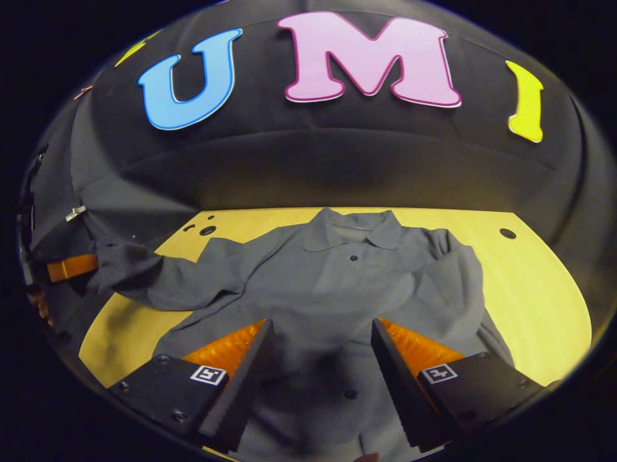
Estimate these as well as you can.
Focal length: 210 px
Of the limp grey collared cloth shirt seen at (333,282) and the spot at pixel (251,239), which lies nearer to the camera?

the limp grey collared cloth shirt seen at (333,282)

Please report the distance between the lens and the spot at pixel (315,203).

55.8 cm

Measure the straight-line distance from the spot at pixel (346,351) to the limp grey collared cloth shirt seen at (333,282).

14.3 cm

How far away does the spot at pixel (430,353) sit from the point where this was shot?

7.8 cm

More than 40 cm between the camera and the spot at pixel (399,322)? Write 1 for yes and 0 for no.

0

